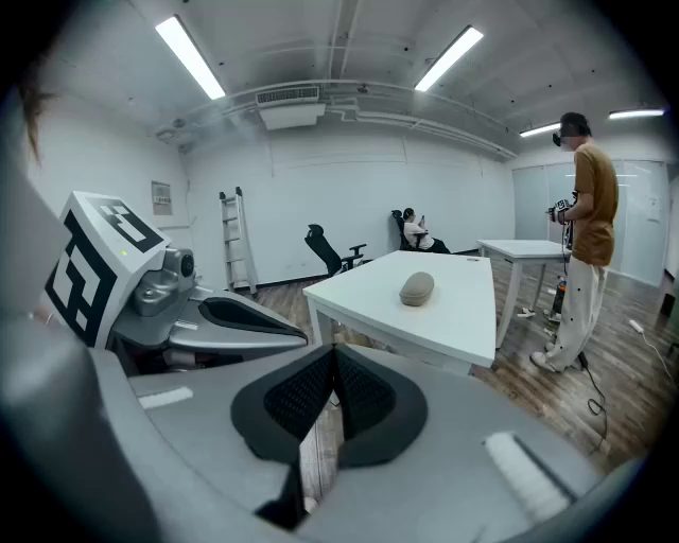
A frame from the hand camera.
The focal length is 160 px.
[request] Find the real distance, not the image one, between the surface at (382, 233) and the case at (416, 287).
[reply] 8.8 ft.
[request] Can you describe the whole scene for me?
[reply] This is a wide, round fisheye view of a white-walled room with a wood-look floor and strip lights on the ceiling. Grey gripper parts with black pads fill the front, and beyond them are white tables, one holding a rounded object. One person stands on the right wearing a headset, another sits by the back wall, and a ladder leans on the left.
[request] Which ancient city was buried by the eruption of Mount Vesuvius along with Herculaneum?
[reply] Pompeii
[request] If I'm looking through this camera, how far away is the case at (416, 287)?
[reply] 1.3 ft.
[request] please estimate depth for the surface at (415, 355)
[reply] 1.0 ft.
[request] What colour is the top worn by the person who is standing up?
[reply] The standing person's top is brown.
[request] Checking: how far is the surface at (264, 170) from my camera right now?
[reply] 7.9 ft.
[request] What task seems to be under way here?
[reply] A gripper seems to be approaching a table with a small rounded object on it, perhaps to pick it up.
